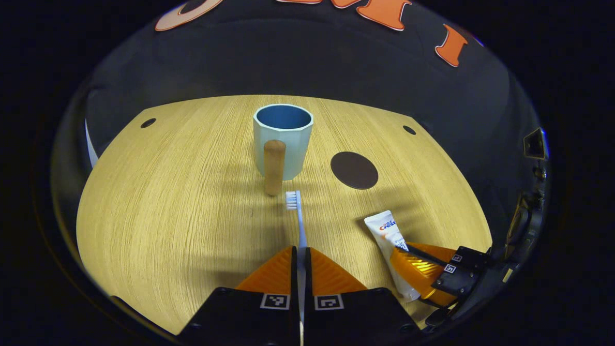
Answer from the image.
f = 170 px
The z-distance from the camera to the dark round coaster at pixel (354, 170) is 12.4 inches.
The camera sees the wooden desktop at pixel (177, 206) at a depth of 7.7 inches.
The distance from the camera to the surface at (245, 59) is 13.1 inches.
The surface at (347, 113) is farther from the camera than the surface at (316, 181) by 7.7 inches.
Looking at the surface at (192, 286) and the surface at (340, 215), what sits nearer the lens is the surface at (192, 286).
